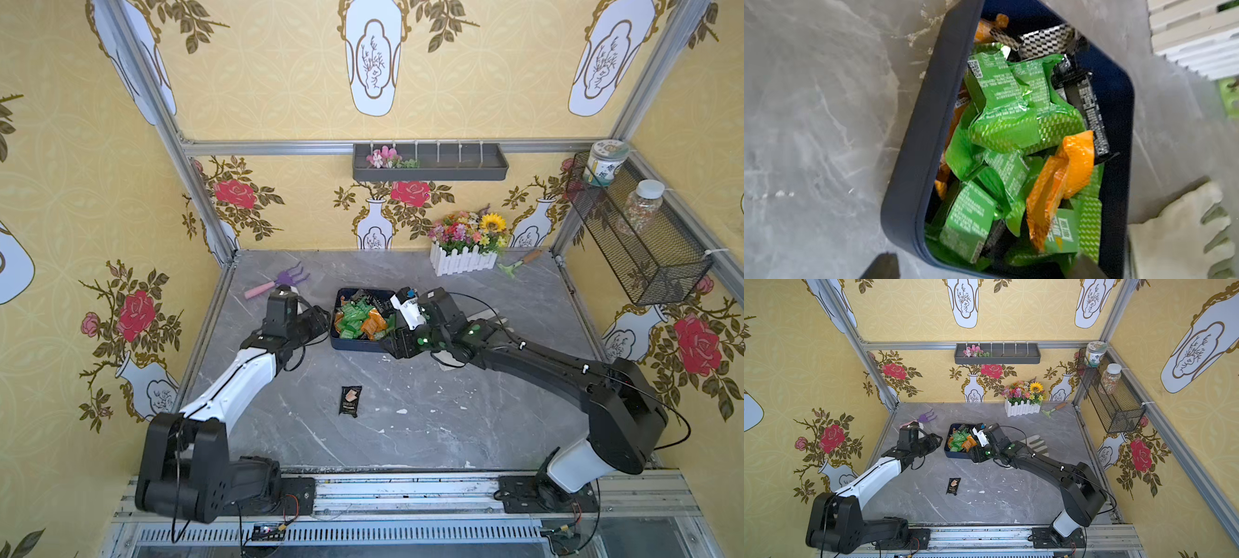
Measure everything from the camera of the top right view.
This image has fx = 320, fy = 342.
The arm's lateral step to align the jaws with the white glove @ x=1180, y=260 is 25 centimeters right.
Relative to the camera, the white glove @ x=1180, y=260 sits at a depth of 39 centimeters.
